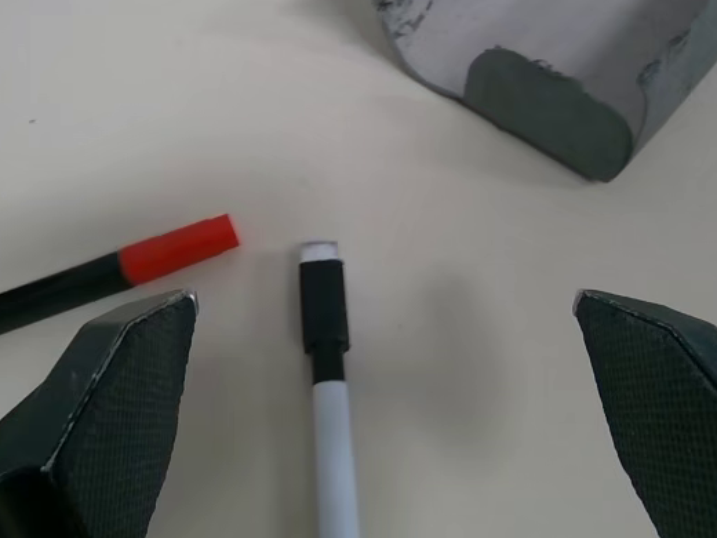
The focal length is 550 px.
[request] Which is at less depth: the spot at pixel (x=137, y=506) or the white marker at (x=327, y=369)? Tell me briefly.
[reply] The spot at pixel (x=137, y=506) sits closer.
[request] Could you estimate how much farther the spot at pixel (x=208, y=231) is from the camera than the spot at pixel (x=144, y=455)? A rough figure will do. Tell me briefly.
[reply] Looks like 78 millimetres.
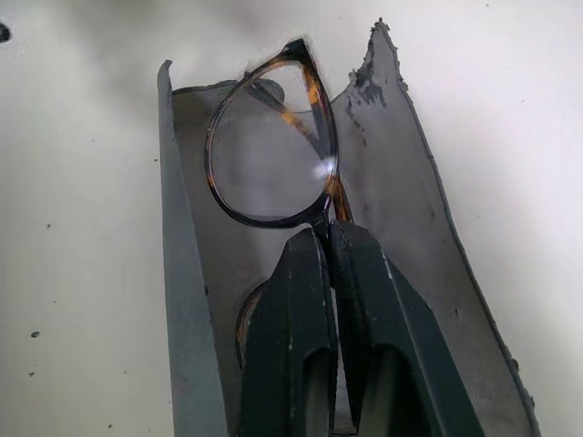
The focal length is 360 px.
[request] Which is at less depth: the spot at pixel (x=127, y=177) or the spot at pixel (x=263, y=296)? Tell me briefly.
[reply] The spot at pixel (x=263, y=296) sits closer.
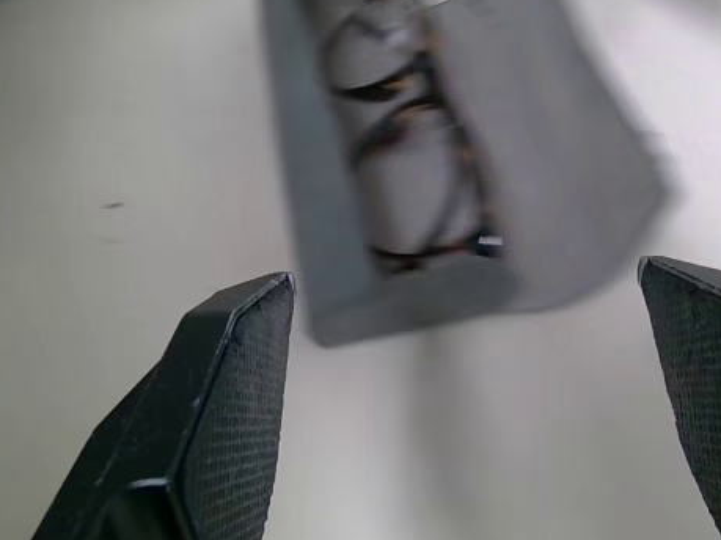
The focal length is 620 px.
[request] Which is at less depth: the spot at pixel (x=415, y=506) or the spot at pixel (x=178, y=463)? Tell me briefly.
[reply] The spot at pixel (x=178, y=463) sits closer.
